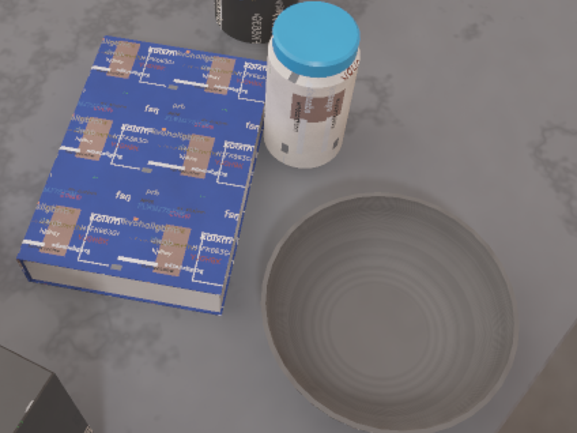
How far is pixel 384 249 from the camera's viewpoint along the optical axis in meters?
0.532

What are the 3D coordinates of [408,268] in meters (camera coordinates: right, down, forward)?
(0.084, 0.036, 0.531)

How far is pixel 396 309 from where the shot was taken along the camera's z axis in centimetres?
52.1

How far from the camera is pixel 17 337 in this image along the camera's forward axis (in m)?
0.499

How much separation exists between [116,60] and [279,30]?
155 mm

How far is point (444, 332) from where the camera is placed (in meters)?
0.513

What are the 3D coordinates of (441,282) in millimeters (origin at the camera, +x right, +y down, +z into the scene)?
(105, 45, 524)

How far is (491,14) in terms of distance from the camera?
0.669 metres

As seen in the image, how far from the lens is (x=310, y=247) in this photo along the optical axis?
1.690ft

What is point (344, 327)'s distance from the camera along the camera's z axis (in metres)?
0.512

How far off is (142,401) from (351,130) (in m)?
0.260

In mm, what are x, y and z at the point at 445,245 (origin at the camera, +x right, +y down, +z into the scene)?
(108, 20, 520)

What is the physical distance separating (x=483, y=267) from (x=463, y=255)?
0.055ft

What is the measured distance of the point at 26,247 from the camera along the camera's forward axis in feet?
1.613

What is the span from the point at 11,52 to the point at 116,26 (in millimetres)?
88

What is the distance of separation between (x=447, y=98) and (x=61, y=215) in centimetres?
31.9

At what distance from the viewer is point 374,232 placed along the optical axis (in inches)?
20.83
